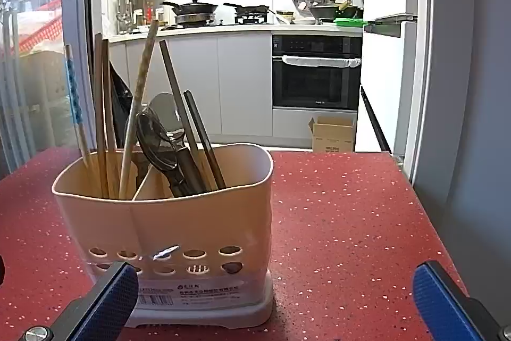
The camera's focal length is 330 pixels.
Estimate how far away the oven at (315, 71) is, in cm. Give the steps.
Physical size ~ 46.0 cm
Edges: (315, 109), (317, 34)
Apparent size = sqrt((317 - 315)**2 + (109 - 34)**2) = 75 px
Depth = focal length * physical size / apparent size = 330 * 46.0 / 75 = 202.4 cm
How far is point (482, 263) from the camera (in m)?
0.538
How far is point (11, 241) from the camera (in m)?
0.329
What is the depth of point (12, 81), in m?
0.645
